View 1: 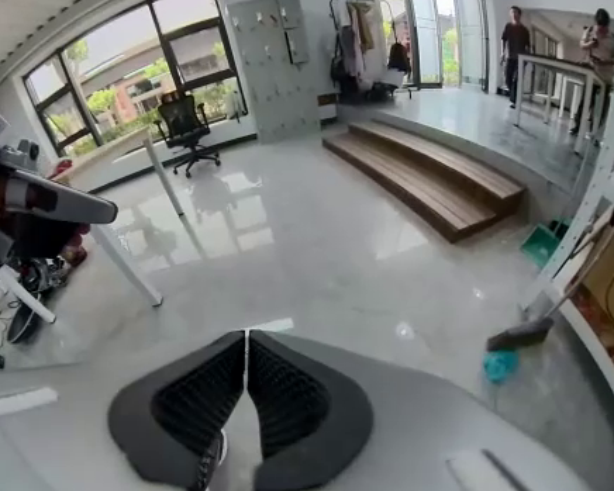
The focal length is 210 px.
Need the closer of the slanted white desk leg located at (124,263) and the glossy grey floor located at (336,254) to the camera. slanted white desk leg
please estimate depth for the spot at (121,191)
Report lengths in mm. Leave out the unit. 2103
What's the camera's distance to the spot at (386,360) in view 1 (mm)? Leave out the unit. 683
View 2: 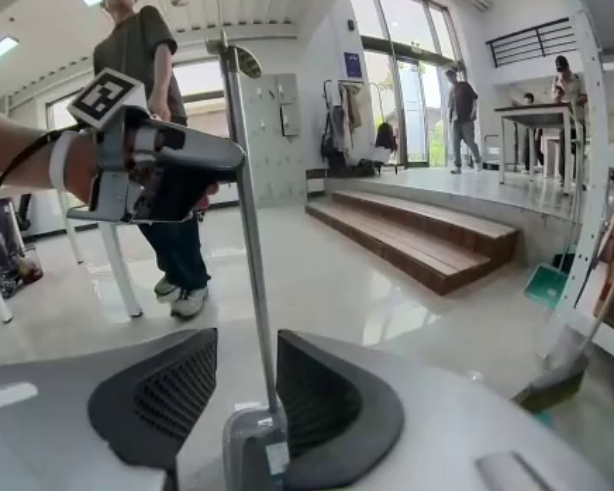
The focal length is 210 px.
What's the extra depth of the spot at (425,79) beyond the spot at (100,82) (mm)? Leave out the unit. 3568
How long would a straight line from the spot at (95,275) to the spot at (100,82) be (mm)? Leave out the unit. 1483
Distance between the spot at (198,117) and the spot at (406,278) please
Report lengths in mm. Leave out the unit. 3357
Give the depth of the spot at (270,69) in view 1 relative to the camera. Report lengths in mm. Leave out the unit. 1974
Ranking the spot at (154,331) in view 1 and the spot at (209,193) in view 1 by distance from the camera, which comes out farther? spot at (209,193) in view 1
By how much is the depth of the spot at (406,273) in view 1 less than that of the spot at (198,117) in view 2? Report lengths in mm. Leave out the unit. 1661
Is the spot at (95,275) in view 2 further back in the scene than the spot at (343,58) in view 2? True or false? false
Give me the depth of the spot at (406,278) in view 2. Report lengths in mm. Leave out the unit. 983
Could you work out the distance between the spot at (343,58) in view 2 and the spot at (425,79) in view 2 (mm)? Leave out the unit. 2218
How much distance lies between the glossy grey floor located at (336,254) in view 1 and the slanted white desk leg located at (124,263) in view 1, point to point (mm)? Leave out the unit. 947
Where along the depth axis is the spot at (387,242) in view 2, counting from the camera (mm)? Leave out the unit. 1148
